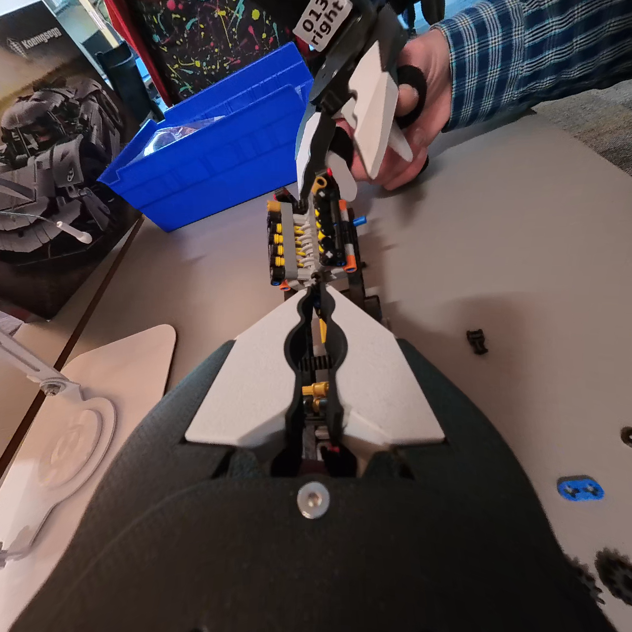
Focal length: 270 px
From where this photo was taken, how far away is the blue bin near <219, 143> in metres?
0.320
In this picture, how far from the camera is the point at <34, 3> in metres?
0.373
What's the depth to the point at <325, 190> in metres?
0.159
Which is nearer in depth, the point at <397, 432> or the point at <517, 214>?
point at <397, 432>
